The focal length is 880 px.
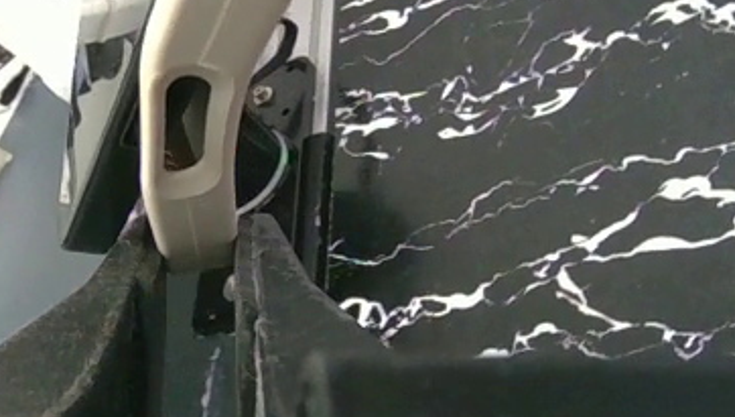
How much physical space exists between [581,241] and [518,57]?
129mm

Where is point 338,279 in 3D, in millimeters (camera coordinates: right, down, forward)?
(-17, 37, 479)

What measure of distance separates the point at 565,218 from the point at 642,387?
1.299 ft

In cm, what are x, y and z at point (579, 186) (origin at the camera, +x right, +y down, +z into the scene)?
(9.8, -1.1, 43.0)

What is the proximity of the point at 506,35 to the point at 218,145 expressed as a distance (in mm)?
408

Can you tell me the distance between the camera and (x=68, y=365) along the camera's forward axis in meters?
0.080

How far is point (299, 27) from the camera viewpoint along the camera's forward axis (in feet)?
2.068

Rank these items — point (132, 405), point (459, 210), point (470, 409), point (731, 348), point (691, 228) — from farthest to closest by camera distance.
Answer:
1. point (459, 210)
2. point (691, 228)
3. point (731, 348)
4. point (132, 405)
5. point (470, 409)

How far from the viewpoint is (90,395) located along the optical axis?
0.234ft

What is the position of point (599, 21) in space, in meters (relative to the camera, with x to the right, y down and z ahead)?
(0.122, -0.100, 0.479)

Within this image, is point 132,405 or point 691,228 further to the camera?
point 691,228

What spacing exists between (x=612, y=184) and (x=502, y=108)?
8.4 centimetres

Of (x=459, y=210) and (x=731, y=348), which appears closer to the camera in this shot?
(x=731, y=348)

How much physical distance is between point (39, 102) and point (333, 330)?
780 mm

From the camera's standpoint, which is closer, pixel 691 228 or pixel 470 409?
pixel 470 409

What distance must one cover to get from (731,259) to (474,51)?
0.200 m

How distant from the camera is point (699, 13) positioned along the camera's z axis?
447 millimetres

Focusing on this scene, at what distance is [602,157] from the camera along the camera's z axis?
43.2cm

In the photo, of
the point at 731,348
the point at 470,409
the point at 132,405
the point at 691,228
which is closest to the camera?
the point at 470,409

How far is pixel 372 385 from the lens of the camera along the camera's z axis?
35mm

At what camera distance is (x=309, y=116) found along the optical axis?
0.565 m

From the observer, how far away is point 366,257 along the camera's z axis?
476 mm

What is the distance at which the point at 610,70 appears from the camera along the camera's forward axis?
1.500ft
